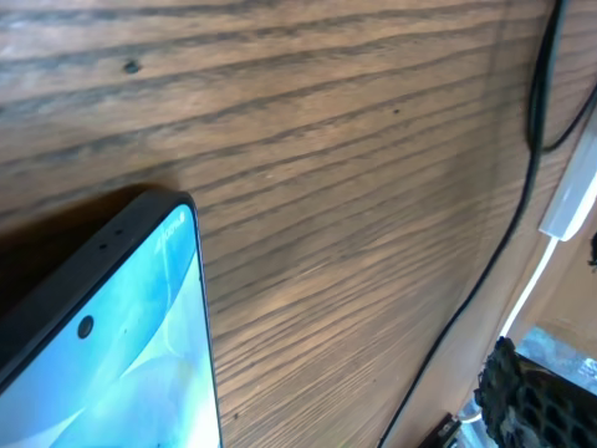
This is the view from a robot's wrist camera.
The point at (449, 154) or the point at (25, 127), farther from camera? -> The point at (449, 154)
what is distance of the point at (263, 85) to the camera
Answer in m. -> 0.096 meters
Let me know the depth of the point at (575, 23). Answer in m. -> 0.220 meters
